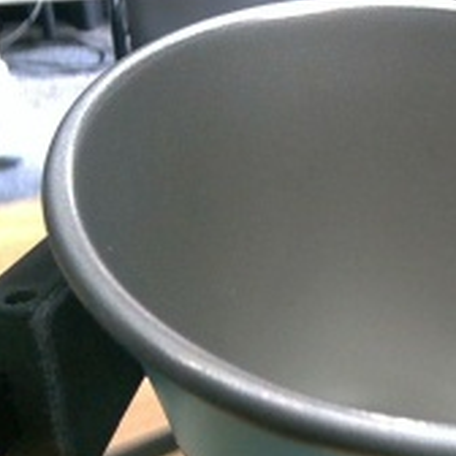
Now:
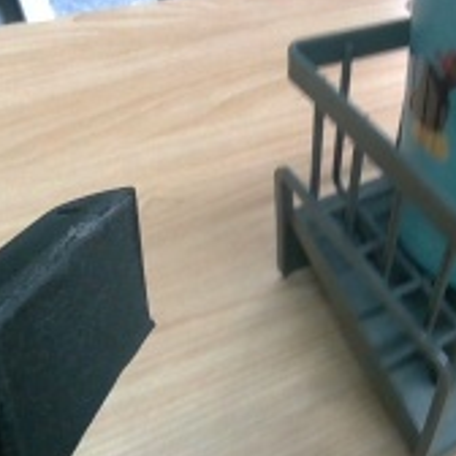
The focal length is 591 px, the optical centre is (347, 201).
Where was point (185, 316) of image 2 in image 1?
out of view
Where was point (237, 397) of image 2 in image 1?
out of view
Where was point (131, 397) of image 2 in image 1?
out of view
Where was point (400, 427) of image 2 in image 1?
out of view
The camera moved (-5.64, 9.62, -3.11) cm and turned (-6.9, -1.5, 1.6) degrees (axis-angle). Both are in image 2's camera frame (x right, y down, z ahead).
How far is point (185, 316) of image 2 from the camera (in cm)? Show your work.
In image 1: out of view, so can't triangulate
Estimated depth ≈ 22.0 cm
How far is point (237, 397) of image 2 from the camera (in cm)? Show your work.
In image 1: out of view, so can't triangulate
Estimated depth ≈ 19.9 cm
